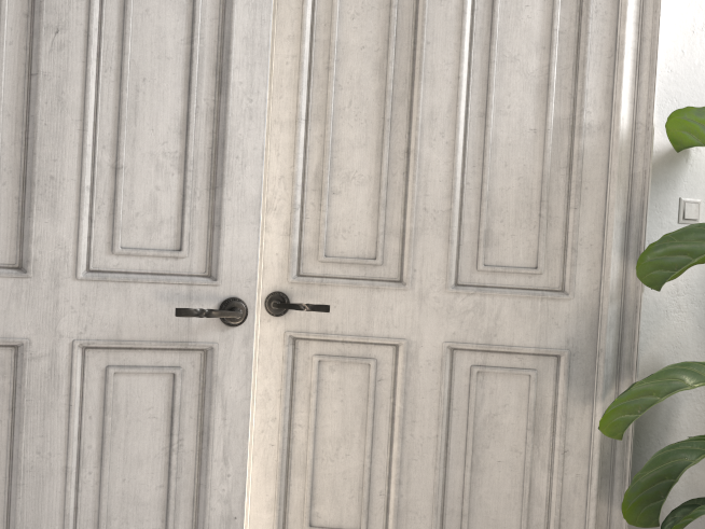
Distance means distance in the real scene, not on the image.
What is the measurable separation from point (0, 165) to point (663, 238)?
1.83m

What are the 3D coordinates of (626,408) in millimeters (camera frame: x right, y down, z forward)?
(764, 404, 2734)

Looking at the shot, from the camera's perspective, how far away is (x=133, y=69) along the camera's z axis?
2.46m

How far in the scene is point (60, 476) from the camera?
2410mm

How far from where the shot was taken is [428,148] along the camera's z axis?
2965 mm

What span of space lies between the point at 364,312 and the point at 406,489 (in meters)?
0.56

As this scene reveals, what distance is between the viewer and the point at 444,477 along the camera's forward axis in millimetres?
3000

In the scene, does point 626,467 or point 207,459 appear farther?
point 626,467

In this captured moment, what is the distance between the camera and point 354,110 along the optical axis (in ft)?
9.82

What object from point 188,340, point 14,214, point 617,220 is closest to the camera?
point 14,214

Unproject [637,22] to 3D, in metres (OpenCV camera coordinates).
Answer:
(0.85, -0.73, 2.94)

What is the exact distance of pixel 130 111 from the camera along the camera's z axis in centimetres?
246

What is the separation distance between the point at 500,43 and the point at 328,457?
4.56 feet

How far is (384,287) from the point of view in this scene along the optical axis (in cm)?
297

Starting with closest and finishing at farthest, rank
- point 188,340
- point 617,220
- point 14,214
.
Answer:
point 14,214, point 188,340, point 617,220

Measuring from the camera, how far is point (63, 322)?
240cm

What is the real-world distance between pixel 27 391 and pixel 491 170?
4.97 ft

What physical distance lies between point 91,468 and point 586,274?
1.56m

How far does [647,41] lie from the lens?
2930 millimetres

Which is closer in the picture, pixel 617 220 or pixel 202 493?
pixel 202 493

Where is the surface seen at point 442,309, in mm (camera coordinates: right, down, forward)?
(275, 140, 2972)

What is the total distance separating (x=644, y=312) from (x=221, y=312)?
1341mm

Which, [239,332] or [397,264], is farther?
[397,264]
